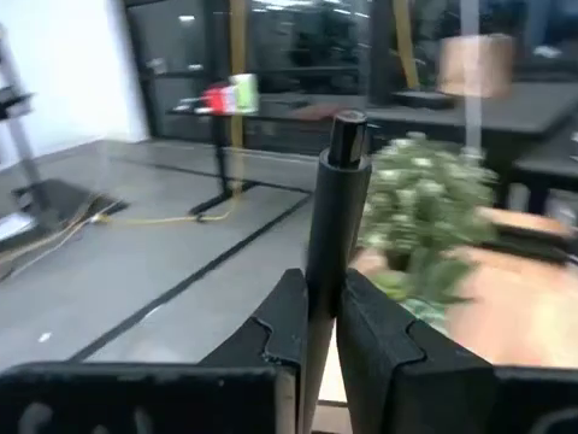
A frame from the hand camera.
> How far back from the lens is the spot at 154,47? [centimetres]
429.3
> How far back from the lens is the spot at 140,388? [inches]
1.3
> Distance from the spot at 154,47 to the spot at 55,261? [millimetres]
2877
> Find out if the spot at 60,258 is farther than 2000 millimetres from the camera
Yes.
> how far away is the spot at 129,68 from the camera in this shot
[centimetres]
443.0
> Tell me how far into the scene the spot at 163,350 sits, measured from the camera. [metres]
1.630
